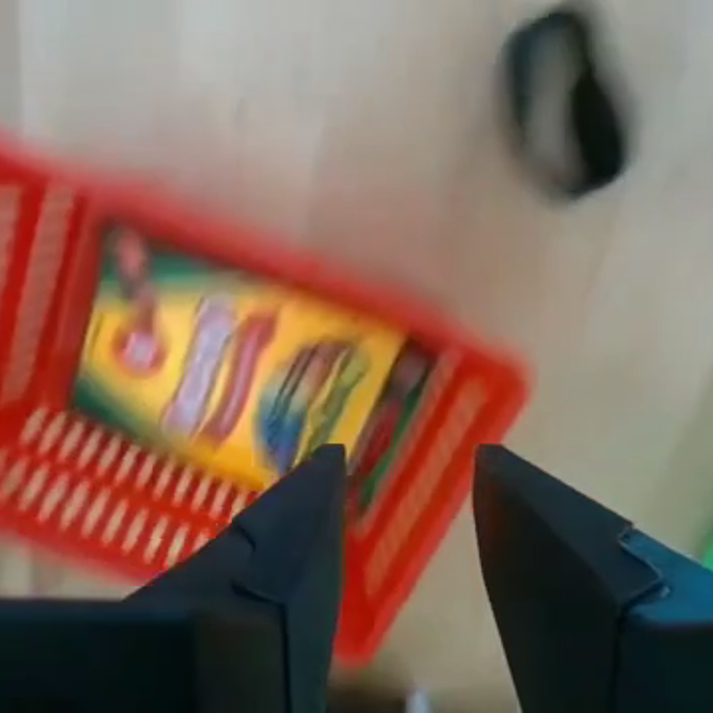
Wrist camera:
Q1. Would tapping the red tray at <6, 397> from the left move it closer to the middle of the image?
A1. yes

Q2. Of two statements, 'the red tray at <6, 397> is left of the centre' and 'the red tray at <6, 397> is right of the centre', which is false, the first or the second?
A2. the second

